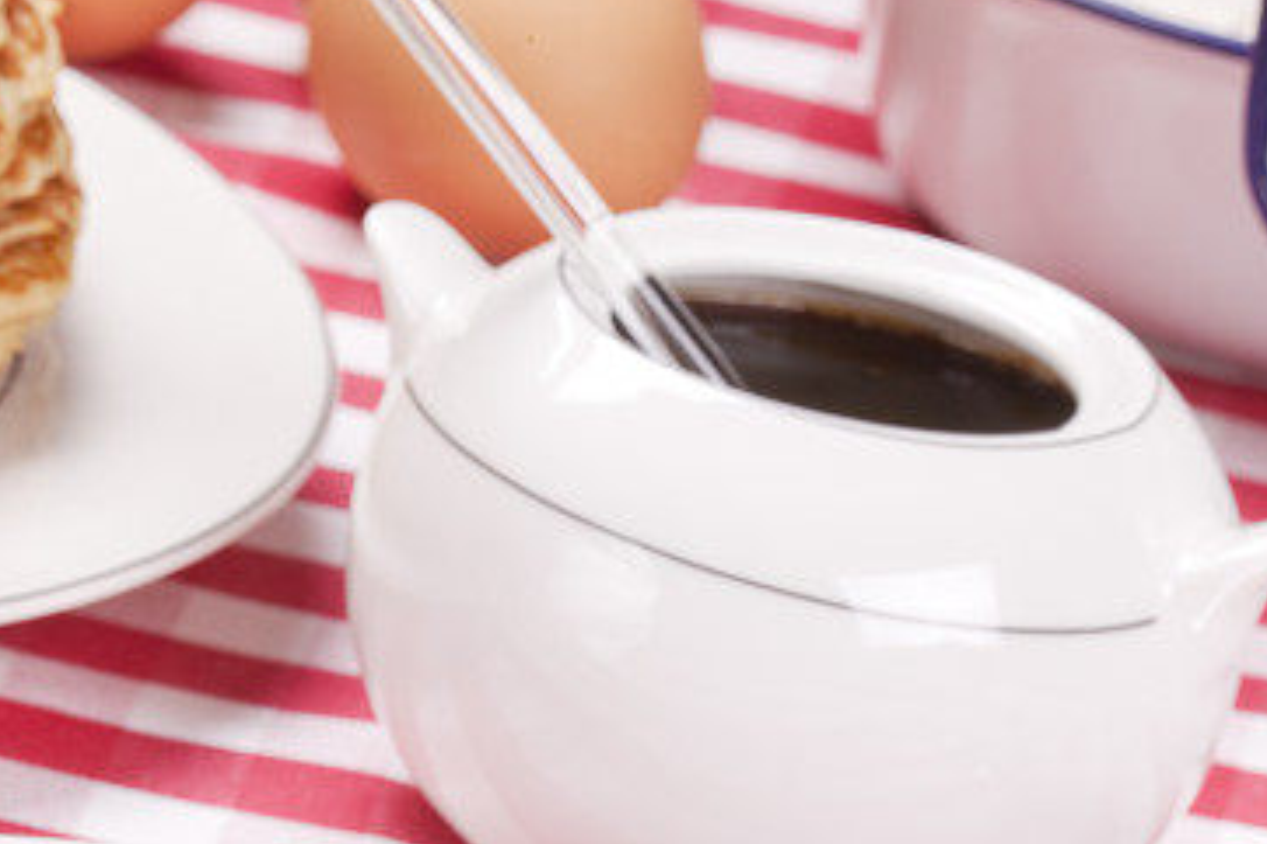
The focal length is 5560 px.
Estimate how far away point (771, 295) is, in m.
0.61
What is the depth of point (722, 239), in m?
0.61
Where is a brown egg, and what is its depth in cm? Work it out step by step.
Location: (533, 26)
Edges: (313, 64), (698, 26)
Size in the image = √((698 - 313)² + (64 - 26)²) = 387 px
Real size ≈ 5.1 cm
Distance = focal length · real size / size in the image = 5560 · 5.1 / 387 = 73.3 cm
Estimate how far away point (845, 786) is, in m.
0.58
